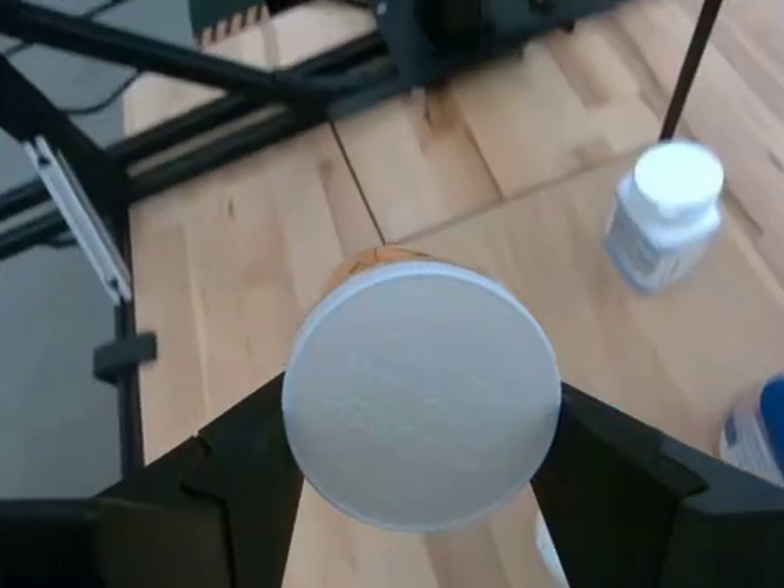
(1) Estimate the plain white cap's real width, not how big it looks in the image.
Options: 2 cm | 5 cm
Solution: 5 cm
(2) Estimate the camera's range to the plain white cap.
Options: 8 cm | 5 cm | 3 cm | 13 cm
Solution: 8 cm
